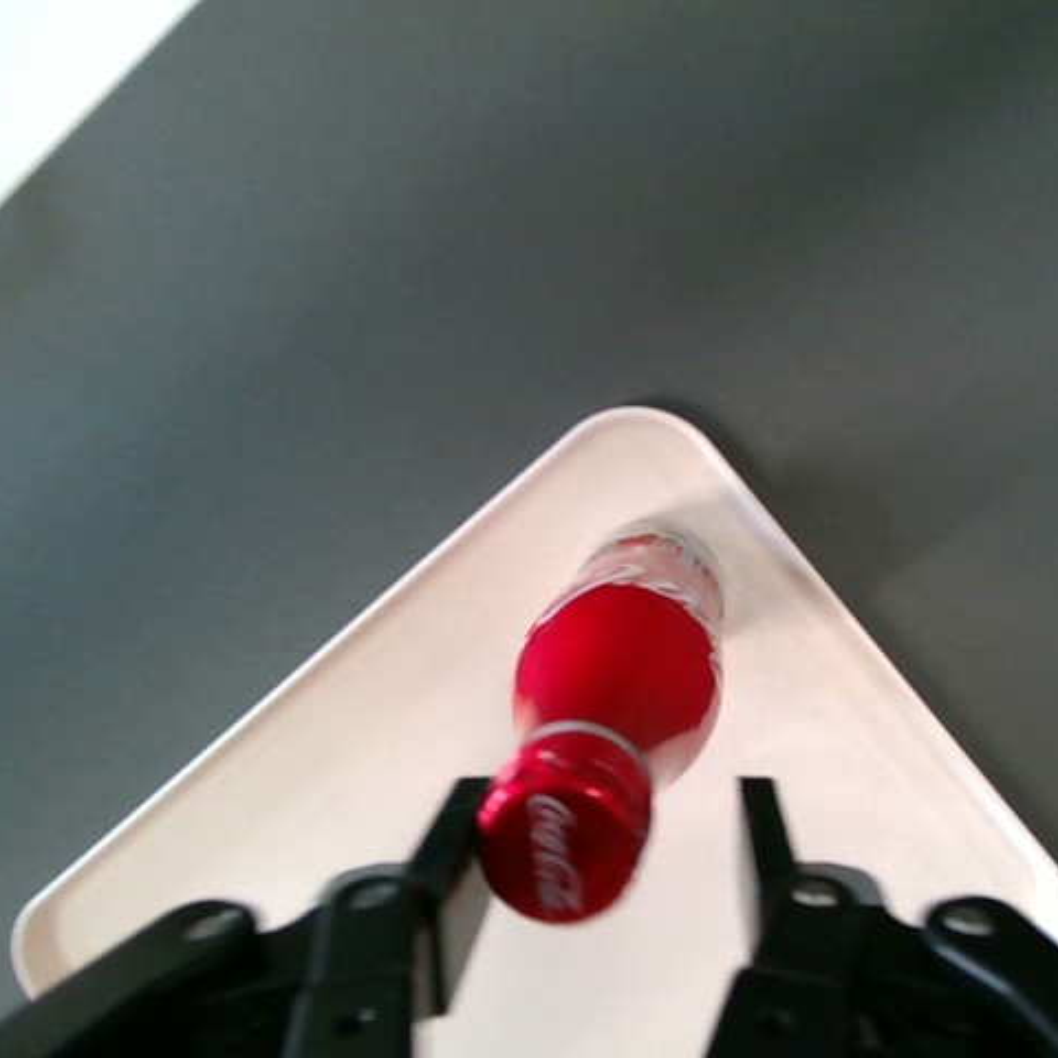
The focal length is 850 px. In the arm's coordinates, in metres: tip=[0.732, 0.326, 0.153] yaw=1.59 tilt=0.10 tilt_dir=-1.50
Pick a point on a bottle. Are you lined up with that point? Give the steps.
Bottle: at (620, 664)
Going straight down, the gripper lands at: (604, 822)
Offset right in the picture: about 0.000 m
Offset up in the picture: about 0.023 m
Picture right, in the arm's axes = (cos(yaw), sin(yaw)) = (cos(1.59), sin(1.59)) = (-0.019, 1.000)
Picture up, in the arm's axes = (-sin(yaw), cos(yaw)) = (-1.000, -0.019)
Move = offset right * picture right + offset up * picture up = 0.000 * (-0.019, 1.000) + 0.023 * (-1.000, -0.019) = (-0.023, 0.000) m
New position = tip + move = (0.732, 0.326) + (-0.023, 0.000) = (0.709, 0.326) m
Distance to move = sqrt((-0.023)^2 + 0.000^2) = 0.023 m
Lined up (within 0.02 m)? 0.023 >= 0.02, so no
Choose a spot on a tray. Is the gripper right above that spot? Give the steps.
Tray: at (869, 730)
Going straight down, the gripper lands at: (604, 822)
Offset right in the picture: about 0.070 m
Offset up in the picture: about -0.042 m, ignoring height (the point only appears above the landing spot because of the viewpoint)
Picture right, in the arm's axes = (cos(yaw), sin(yaw)) = (cos(1.59), sin(1.59)) = (-0.019, 1.000)
Picture up, in the arm's axes = (-sin(yaw), cos(yaw)) = (-1.000, -0.019)
Move = offset right * picture right + offset up * picture up = 0.070 * (-0.019, 1.000) + (-0.042) * (-1.000, -0.019) = (0.041, 0.071) m
New position = tip + move = (0.732, 0.326) + (0.041, 0.071) = (0.773, 0.397) m
Distance to move = sqrt(0.041^2 + 0.071^2) = 0.082 m
Lined up (within 0.02 m)? 0.082 >= 0.02, so no
